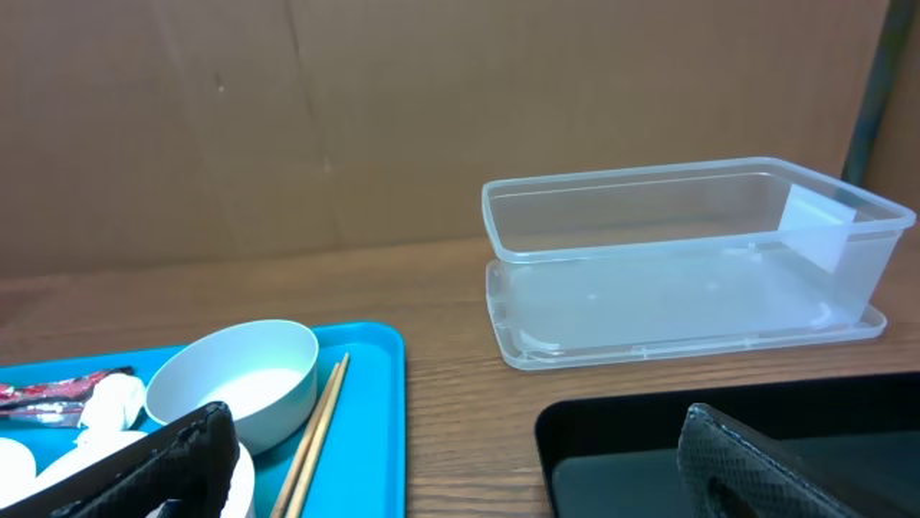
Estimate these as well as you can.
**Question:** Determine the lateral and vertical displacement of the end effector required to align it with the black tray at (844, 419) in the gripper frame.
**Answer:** right 24.7cm, down 14.5cm

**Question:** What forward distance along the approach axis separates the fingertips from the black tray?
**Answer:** 15.5cm

